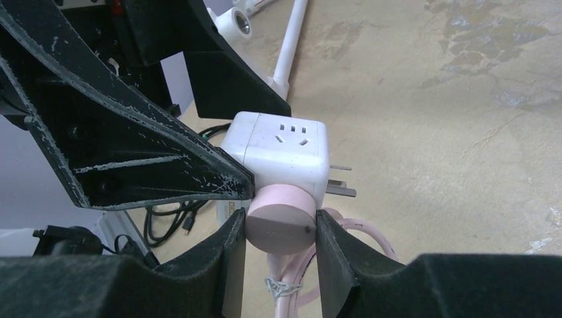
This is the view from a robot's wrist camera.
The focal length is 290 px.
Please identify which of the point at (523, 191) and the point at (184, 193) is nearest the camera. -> point at (184, 193)
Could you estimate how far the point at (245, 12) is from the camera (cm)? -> 71.5
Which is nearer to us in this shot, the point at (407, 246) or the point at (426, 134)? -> point at (407, 246)
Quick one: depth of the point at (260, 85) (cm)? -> 20.3
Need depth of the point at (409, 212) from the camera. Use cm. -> 26.1
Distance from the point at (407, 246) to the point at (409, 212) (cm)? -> 3.0
